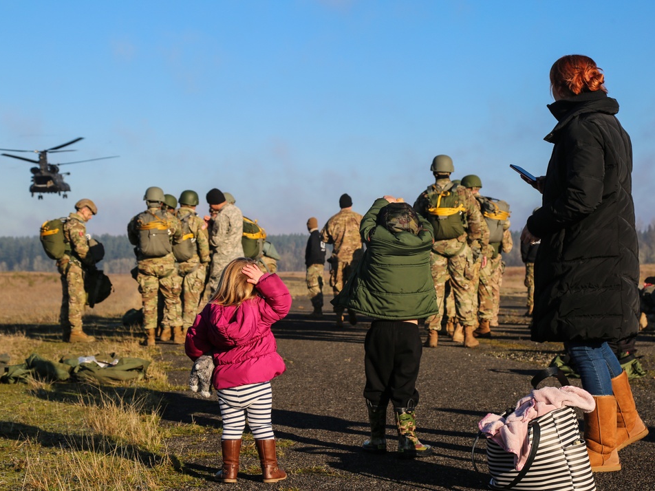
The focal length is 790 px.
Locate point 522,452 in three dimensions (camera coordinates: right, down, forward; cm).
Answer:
(103, 109, 417)

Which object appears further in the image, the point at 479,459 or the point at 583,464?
the point at 479,459

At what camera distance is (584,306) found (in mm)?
4602

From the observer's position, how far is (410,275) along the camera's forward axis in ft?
19.1

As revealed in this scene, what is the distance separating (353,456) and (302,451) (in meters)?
0.42

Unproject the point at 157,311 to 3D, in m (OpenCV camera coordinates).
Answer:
(-2.83, 1.09, 13.13)

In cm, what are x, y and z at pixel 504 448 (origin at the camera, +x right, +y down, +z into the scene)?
(94, 108, 420)

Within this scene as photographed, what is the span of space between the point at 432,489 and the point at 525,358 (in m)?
6.23

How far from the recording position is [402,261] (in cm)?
584

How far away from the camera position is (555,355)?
10820 mm

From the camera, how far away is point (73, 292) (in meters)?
13.7

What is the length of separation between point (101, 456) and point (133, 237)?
820 cm

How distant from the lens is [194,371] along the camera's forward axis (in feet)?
16.5

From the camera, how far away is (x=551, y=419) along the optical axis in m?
4.20

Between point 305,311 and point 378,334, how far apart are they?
17148mm

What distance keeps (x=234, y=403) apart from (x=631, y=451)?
2.82 meters

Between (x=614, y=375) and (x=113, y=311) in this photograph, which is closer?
(x=614, y=375)

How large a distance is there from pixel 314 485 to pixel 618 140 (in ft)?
9.17

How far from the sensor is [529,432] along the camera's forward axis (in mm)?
4161

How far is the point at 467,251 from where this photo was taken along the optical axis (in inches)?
466

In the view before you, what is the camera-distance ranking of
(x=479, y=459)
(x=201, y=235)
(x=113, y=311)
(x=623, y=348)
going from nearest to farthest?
(x=479, y=459), (x=623, y=348), (x=201, y=235), (x=113, y=311)

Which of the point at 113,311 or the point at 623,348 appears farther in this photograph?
the point at 113,311

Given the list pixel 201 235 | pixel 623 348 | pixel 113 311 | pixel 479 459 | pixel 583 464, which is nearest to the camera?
pixel 583 464
